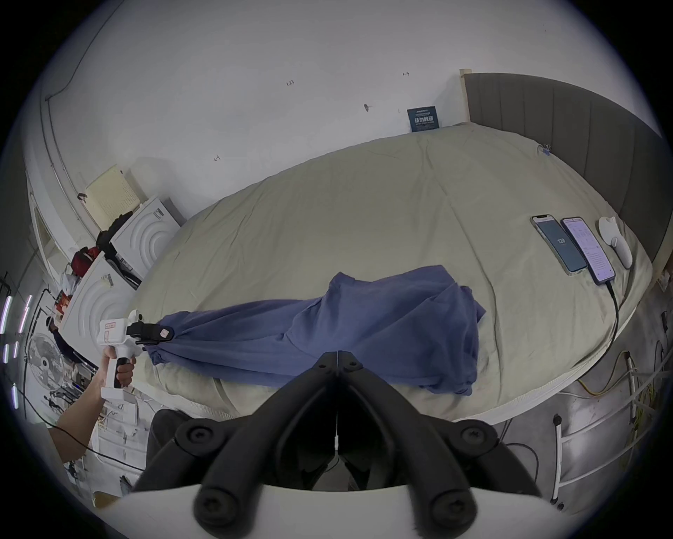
Query: Out of the spot at pixel <287, 267> and the spot at pixel <234, 172>, which one is the farther away?
Result: The spot at pixel <234, 172>
Query: Depth-wise, which is further back, the spot at pixel <230, 405> or the spot at pixel <451, 200>?
Result: The spot at pixel <451, 200>
Query: What's the z-distance of the spot at pixel <215, 303> from the camera?
Result: 40.6 centimeters
Query: Does the spot at pixel <335, 115> fall at a range of less than 50 centimeters from the camera?
Result: No
Query: Let me know the depth of the spot at pixel <331, 178>.
Result: 64.8 centimeters
